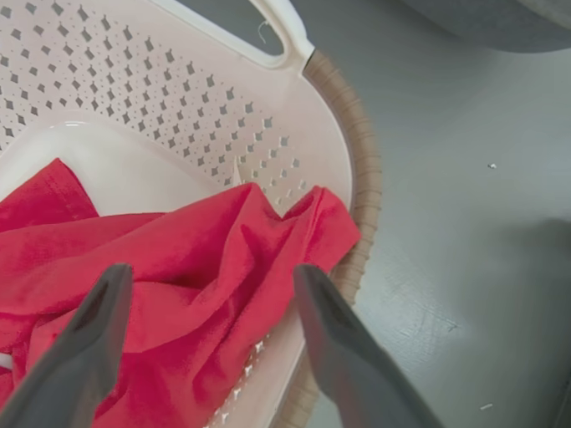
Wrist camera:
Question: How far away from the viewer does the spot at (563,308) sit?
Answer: Its depth is about 40.7 cm.

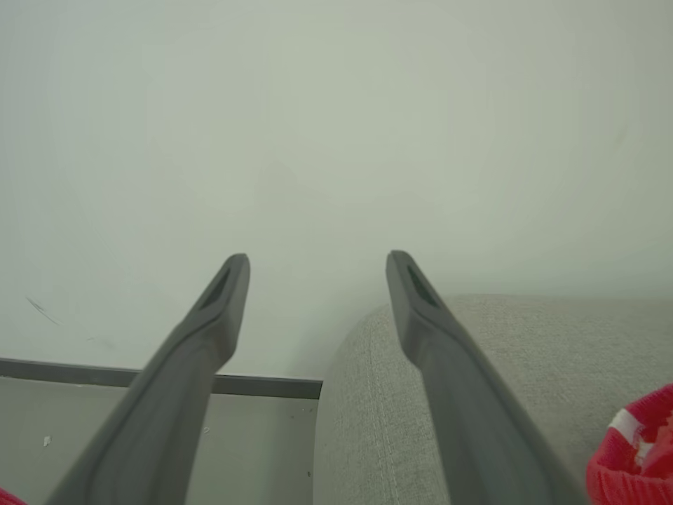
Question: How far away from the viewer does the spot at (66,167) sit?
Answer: Its depth is about 35.2 cm.

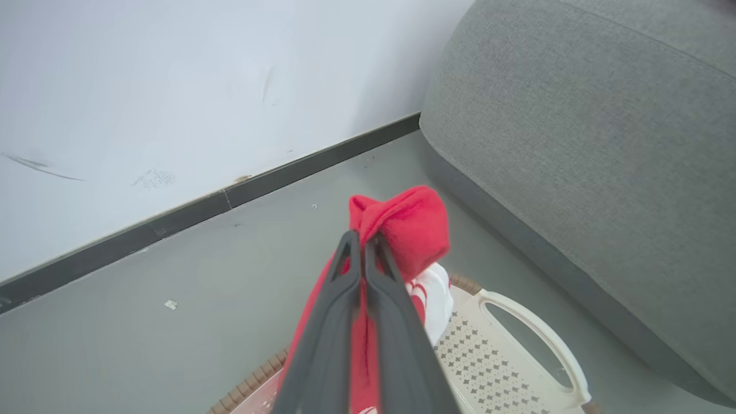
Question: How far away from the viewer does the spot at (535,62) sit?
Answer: Its depth is about 28.1 cm.

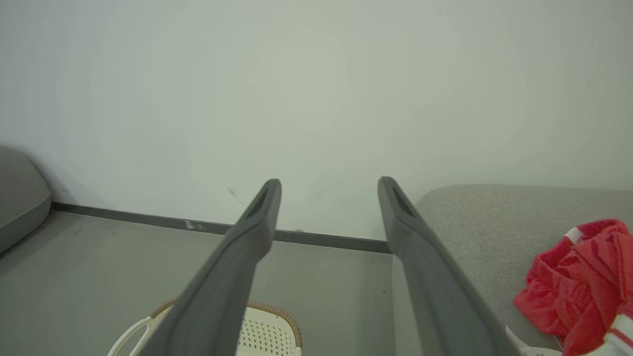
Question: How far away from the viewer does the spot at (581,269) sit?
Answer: Its depth is about 18.4 cm.

